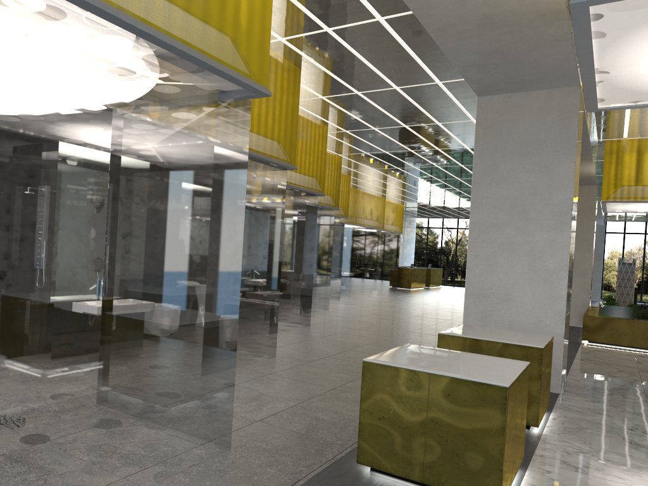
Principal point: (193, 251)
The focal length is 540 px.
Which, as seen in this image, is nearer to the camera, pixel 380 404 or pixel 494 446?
pixel 494 446

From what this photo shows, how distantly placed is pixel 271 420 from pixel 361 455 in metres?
1.69

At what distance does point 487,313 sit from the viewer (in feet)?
33.3

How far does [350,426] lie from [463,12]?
5477 mm

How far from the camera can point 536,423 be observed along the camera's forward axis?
7.03 m

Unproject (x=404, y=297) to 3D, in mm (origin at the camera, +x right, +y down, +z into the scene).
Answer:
(11917, 2582, 30396)

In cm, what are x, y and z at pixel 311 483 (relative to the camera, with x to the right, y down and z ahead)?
(112, 221, 514)

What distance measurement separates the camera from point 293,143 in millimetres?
10927

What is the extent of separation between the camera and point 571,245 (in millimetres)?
9559

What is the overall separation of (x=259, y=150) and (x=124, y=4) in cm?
602

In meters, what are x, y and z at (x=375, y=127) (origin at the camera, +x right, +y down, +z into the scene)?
(5.28, -3.56, 15.56)

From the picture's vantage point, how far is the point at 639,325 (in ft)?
49.6

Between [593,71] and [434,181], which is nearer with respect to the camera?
[593,71]

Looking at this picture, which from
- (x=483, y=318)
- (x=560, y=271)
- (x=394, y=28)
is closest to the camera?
(x=394, y=28)

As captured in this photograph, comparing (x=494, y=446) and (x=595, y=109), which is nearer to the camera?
(x=494, y=446)

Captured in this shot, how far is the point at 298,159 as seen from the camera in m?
14.5

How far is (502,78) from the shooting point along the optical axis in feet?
30.2

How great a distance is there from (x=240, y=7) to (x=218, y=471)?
4.58m

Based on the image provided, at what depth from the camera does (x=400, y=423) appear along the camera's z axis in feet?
17.0

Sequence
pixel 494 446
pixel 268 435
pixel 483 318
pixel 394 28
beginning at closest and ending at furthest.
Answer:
pixel 494 446 → pixel 268 435 → pixel 394 28 → pixel 483 318

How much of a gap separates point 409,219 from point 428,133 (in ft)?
109

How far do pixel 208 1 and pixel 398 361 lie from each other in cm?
392

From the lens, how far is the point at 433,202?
3475 centimetres
